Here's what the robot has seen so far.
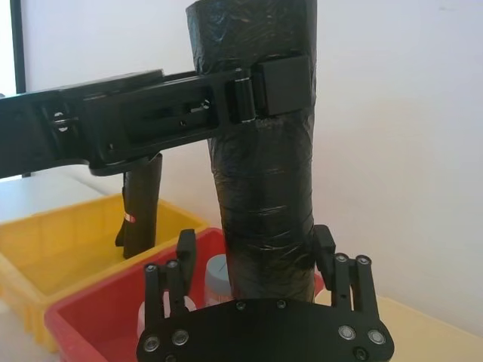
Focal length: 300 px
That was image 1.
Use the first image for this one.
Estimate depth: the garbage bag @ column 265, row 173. About 11.9 cm.
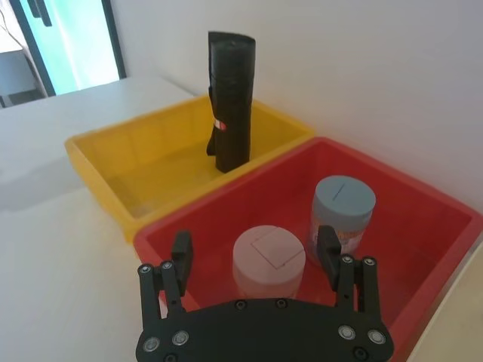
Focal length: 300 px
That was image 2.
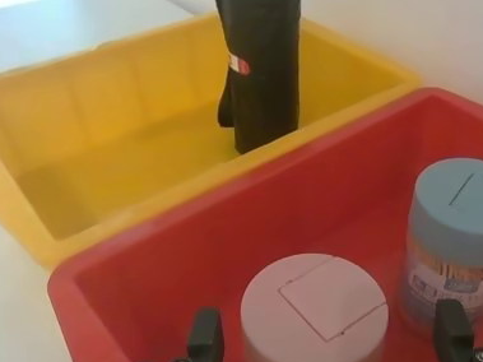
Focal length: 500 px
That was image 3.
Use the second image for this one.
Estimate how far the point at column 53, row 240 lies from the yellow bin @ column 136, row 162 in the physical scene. They're about 13.4 cm apart.
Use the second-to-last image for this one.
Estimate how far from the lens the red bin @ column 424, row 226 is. 27.9 cm.
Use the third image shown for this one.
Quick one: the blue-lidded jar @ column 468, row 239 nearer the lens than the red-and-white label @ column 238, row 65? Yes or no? Yes.
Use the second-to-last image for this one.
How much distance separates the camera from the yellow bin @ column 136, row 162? Somewhere near 39.3 cm.
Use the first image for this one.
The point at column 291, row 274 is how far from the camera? 15.3 cm from the camera.
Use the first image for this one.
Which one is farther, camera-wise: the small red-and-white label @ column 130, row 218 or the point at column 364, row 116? The small red-and-white label @ column 130, row 218, I'd say.
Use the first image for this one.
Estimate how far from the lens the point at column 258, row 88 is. I'd estimate 10.0 cm.
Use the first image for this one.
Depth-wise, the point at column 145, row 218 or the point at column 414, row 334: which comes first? Should be the point at column 414, row 334.
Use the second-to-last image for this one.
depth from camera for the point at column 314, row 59 Approximately 36.5 cm.
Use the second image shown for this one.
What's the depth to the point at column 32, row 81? The depth is 204.8 cm.
